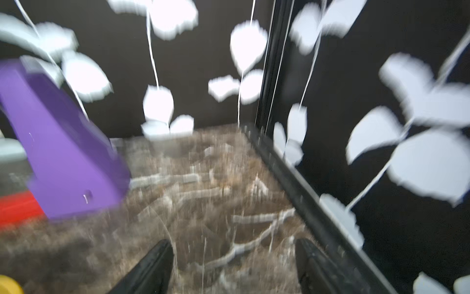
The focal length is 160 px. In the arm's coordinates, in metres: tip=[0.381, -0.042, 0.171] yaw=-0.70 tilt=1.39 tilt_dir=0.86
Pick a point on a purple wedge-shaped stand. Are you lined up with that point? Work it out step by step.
Purple wedge-shaped stand: pixel (66, 152)
Spot straight below the gripper: below the picture
Gap right in the picture ≈ -0.221 m
Gap up in the picture ≈ 0.125 m
Picture right, in the arm's axes = (cos(yaw), sin(yaw)) = (cos(-0.70), sin(-0.70)) = (0.765, -0.644)
Picture up, in the arm's axes = (-sin(yaw), cos(yaw)) = (0.644, 0.765)
Move = gap right * picture right + gap up * picture up = -0.221 * (0.765, -0.644) + 0.125 * (0.644, 0.765) = (-0.089, 0.238) m
New position = tip + move = (0.381, -0.042) + (-0.089, 0.238) = (0.292, 0.196) m
Length of the move = sqrt((-0.089)^2 + 0.238^2) = 0.254 m
Lined up (within 0.02 m)? 0.254 >= 0.02, so no
